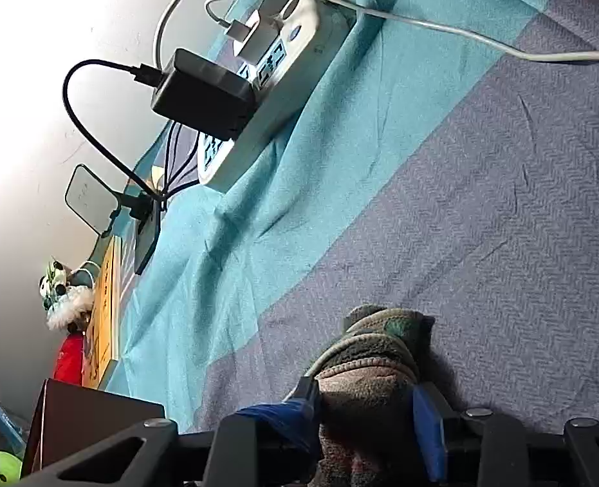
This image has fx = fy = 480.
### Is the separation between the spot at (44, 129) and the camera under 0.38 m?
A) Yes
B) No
B

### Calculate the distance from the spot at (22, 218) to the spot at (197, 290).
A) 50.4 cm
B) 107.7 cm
A

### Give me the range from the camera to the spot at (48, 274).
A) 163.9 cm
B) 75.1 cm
B

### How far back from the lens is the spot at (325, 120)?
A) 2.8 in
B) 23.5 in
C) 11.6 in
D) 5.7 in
C

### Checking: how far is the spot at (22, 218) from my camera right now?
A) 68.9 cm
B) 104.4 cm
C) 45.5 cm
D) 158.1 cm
A

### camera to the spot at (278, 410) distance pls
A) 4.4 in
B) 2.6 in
A

